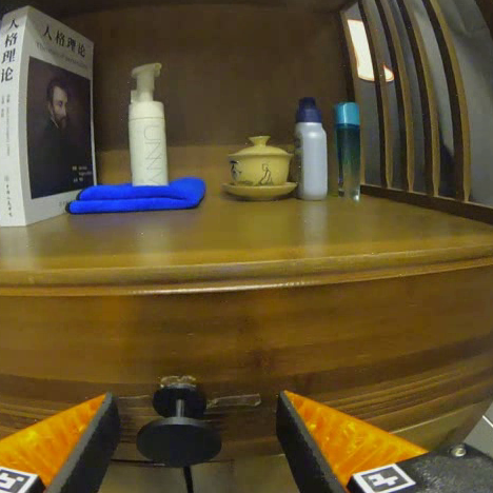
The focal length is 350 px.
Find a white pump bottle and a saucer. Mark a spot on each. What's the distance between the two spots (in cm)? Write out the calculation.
White pump bottle: pixel (146, 110), depth: about 36.4 cm
Saucer: pixel (250, 191), depth: about 37.8 cm
Difference across the image: about 16.0 cm
Depth difference = 37.8 - 36.4 = 1.4 cm
Straight-line distance = sqrt(difference across the image^2 + depth difference^2) = sqrt(16.0^2 + 1.4^2) = 16.1 cm
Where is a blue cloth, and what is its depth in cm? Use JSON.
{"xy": [104, 199], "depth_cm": 34.7}
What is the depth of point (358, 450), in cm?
8.5
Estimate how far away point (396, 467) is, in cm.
6.3
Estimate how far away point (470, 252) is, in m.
0.16
